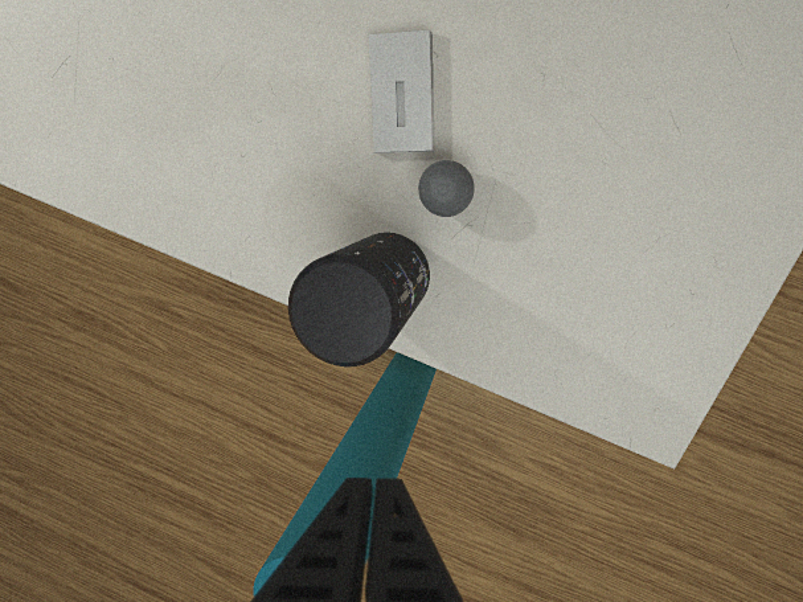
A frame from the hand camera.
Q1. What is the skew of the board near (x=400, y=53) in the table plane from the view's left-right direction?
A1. 88 deg

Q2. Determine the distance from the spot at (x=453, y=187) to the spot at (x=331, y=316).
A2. 12.4 centimetres

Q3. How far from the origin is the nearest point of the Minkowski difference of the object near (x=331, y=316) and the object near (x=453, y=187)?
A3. 2.8 centimetres

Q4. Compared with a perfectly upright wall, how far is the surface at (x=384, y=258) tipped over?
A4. 0 deg

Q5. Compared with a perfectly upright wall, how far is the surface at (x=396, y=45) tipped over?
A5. 90 deg

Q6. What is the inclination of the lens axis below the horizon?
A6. 72 deg

